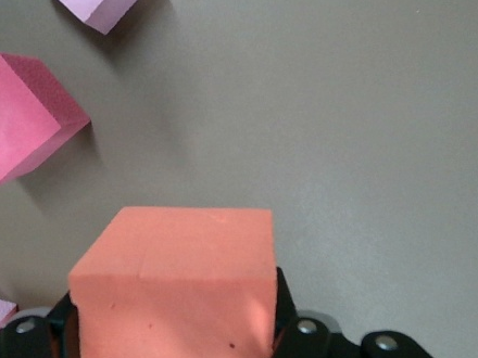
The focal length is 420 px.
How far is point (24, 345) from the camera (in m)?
0.104
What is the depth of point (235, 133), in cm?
31.4
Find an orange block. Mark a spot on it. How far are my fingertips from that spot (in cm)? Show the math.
Where the fingertips would meet: at (184, 300), depth: about 16.4 cm
Orange block: at (175, 285), depth: about 11.8 cm
Forward = object depth - fingertip depth = 11.8 - 16.4 = -4.6 cm
Right of the fingertips: about 0.0 cm
Down from the fingertips: about -2.2 cm
Distance = sqrt(forward^2 + right^2 + down^2) = sqrt((-4.6)^2 + 0.0^2 + (-2.2)^2) = 5.1 cm
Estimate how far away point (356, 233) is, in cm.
32.3
